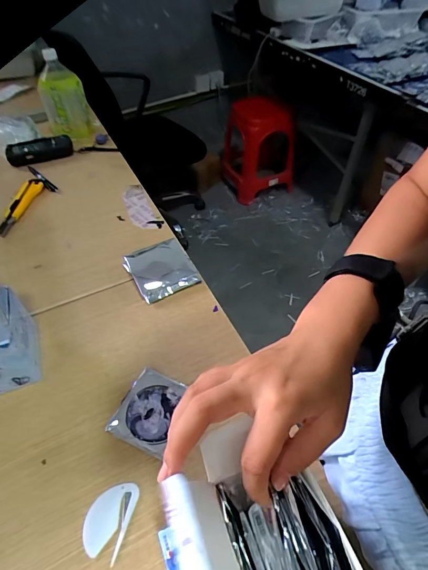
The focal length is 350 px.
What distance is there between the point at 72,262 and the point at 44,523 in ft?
1.331

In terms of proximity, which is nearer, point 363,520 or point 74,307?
point 363,520

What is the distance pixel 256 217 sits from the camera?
6.155 feet

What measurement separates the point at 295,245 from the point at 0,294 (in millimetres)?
1495

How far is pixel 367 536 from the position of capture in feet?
0.938

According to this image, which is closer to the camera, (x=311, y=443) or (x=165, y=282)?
(x=311, y=443)

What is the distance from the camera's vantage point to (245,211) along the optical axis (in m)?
1.896

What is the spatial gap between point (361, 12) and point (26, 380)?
1853 mm

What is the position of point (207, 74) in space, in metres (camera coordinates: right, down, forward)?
(-0.040, -1.269, 2.093)

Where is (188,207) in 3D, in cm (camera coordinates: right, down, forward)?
(-13.9, -42.3, 190.0)

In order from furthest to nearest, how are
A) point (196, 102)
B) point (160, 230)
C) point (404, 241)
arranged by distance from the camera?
1. point (196, 102)
2. point (160, 230)
3. point (404, 241)

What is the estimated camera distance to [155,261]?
0.602 meters

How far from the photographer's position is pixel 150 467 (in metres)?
0.408

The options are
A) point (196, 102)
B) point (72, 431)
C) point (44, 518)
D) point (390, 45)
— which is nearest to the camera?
point (44, 518)

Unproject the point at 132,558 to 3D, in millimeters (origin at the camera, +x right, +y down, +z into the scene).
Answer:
(-83, 281, 356)

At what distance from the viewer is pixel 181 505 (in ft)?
0.519

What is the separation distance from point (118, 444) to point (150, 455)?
0.044 m

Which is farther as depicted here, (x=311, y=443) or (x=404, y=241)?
(x=404, y=241)

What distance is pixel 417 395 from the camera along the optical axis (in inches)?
10.13

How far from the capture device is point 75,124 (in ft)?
3.040

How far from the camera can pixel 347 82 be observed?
127.2cm

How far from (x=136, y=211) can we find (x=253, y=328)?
809 mm

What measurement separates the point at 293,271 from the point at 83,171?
3.444 feet
